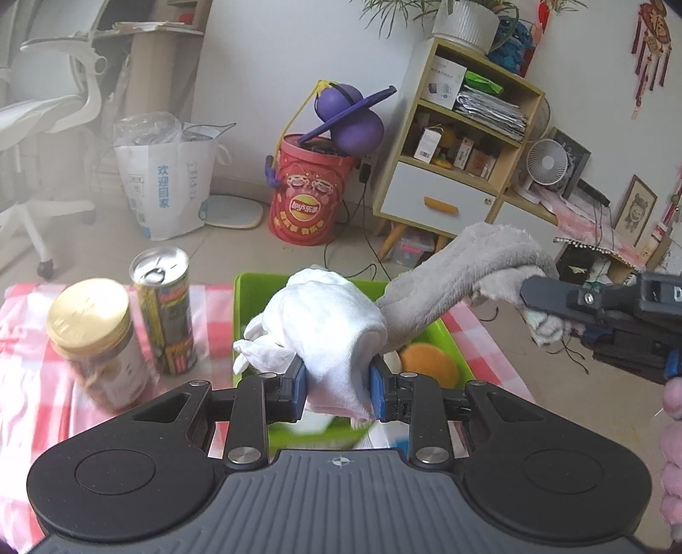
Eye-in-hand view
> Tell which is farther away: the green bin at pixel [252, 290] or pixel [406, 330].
The green bin at pixel [252, 290].
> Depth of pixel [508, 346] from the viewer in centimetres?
100.9 centimeters.
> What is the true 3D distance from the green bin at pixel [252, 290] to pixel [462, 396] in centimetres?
31.3 centimeters.
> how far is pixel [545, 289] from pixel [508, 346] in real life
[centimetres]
102.5 centimeters.
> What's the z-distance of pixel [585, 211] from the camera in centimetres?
110.9 centimeters.
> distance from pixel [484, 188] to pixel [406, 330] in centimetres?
95.4 centimeters.
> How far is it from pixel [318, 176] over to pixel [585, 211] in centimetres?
120.6 centimeters.
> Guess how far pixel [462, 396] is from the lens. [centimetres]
9.2 centimeters.
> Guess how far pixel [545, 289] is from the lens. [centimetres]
13.7 centimeters.
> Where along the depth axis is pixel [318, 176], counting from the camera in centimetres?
98.3 centimeters.
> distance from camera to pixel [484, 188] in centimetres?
94.2 centimeters.
